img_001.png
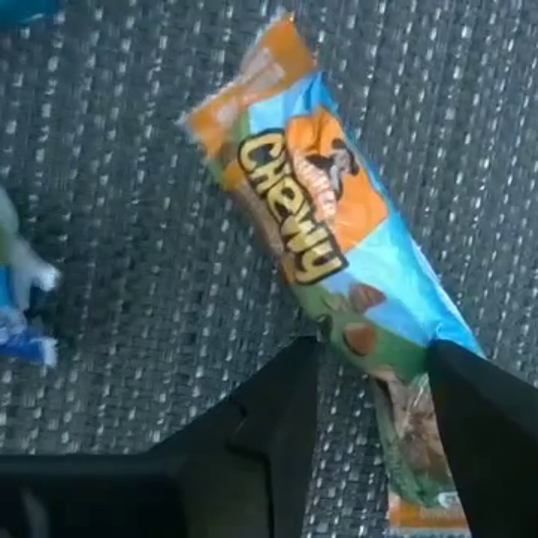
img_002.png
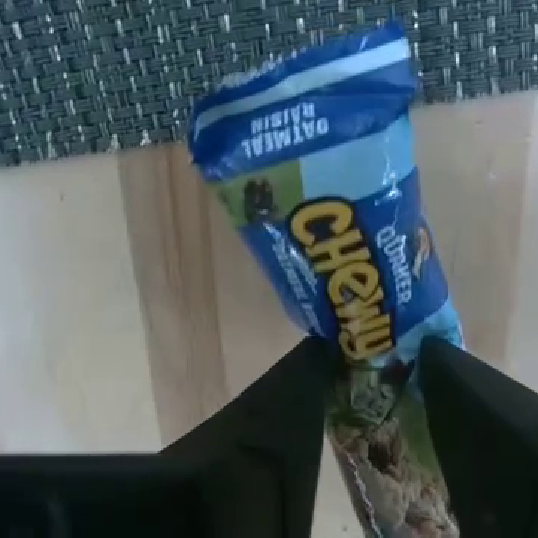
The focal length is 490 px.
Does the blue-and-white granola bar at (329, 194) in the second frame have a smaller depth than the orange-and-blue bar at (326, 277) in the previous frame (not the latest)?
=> yes
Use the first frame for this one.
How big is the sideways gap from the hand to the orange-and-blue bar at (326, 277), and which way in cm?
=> left: 1.2
